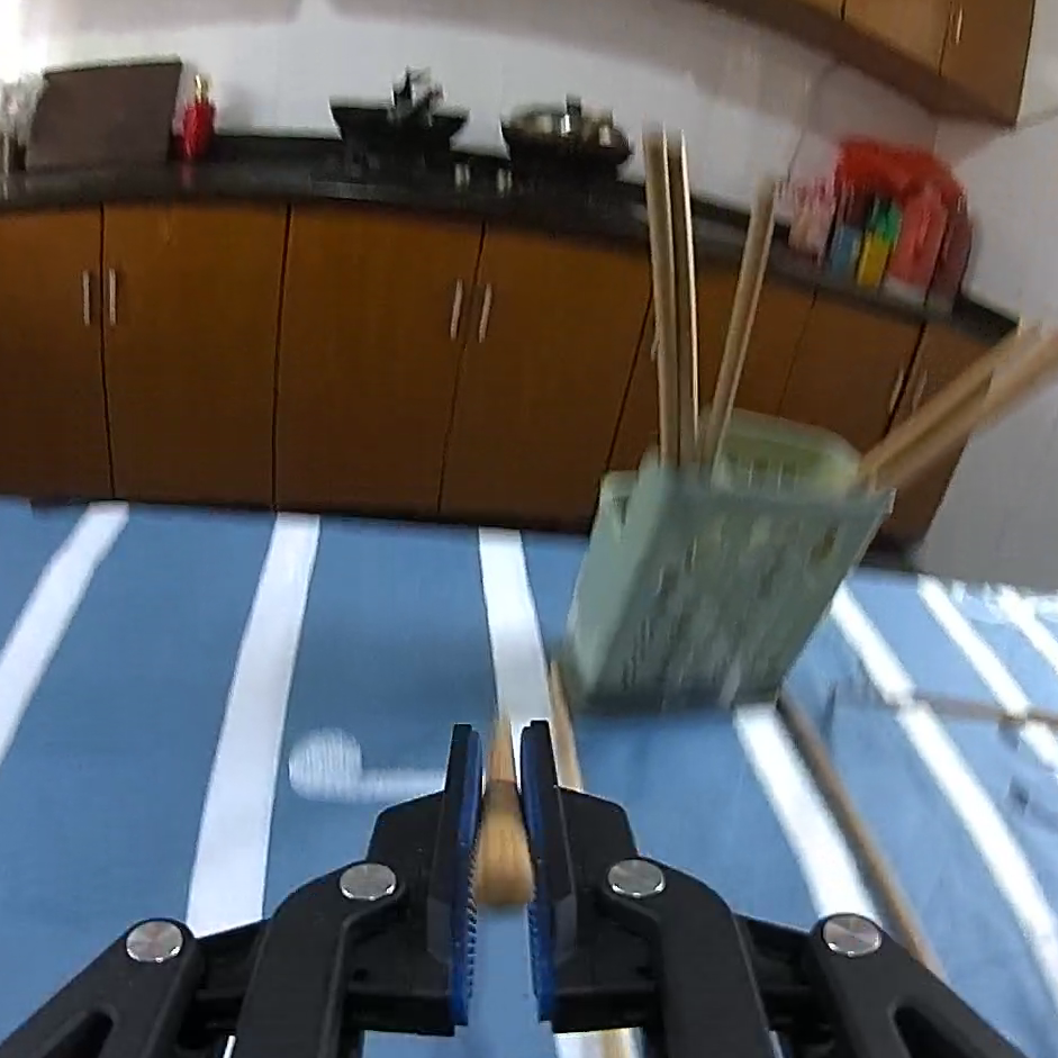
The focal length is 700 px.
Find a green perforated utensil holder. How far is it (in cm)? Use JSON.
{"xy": [706, 578], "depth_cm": 29.9}
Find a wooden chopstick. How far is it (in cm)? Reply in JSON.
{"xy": [662, 360], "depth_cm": 23.2}
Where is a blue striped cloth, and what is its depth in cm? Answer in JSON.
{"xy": [12, 731], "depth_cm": 25.7}
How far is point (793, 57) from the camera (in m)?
1.530
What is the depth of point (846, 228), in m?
1.738
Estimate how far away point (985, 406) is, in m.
0.241
